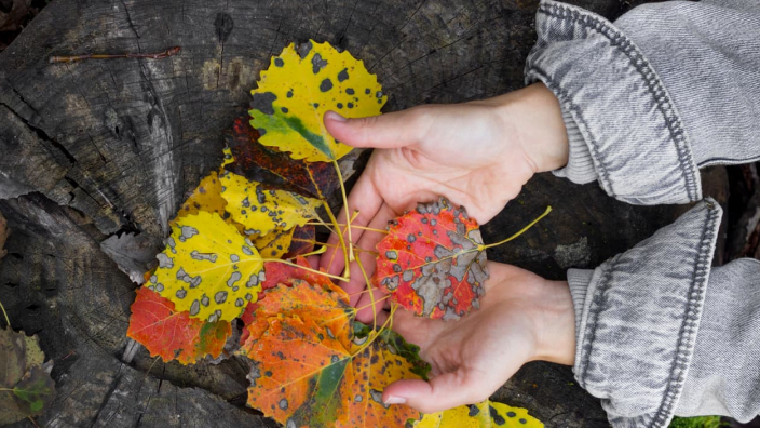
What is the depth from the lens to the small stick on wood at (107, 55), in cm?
78.4
